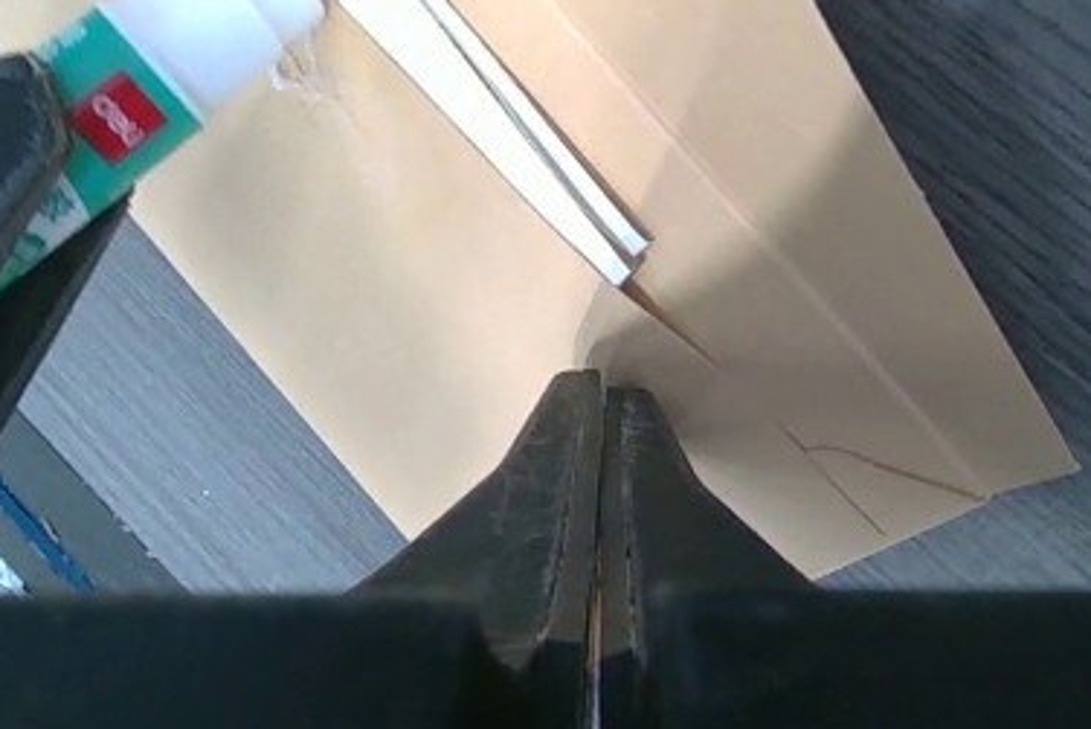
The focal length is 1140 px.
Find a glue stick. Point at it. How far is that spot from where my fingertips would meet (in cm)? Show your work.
Where the fingertips would meet: at (601, 412), depth: about 14.9 cm
Glue stick: at (163, 50), depth: about 13.6 cm
Forward = object depth - fingertip depth = 13.6 - 14.9 = -1.3 cm
Right of the fingertips: about -5.2 cm
Down from the fingertips: about -4.5 cm
Distance = sqrt(forward^2 + right^2 + down^2) = sqrt((-1.3)^2 + (-5.2)^2 + (-4.5)^2) = 7.0 cm
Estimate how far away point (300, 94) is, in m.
0.160
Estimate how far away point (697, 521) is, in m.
0.096
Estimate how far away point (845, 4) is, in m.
0.106
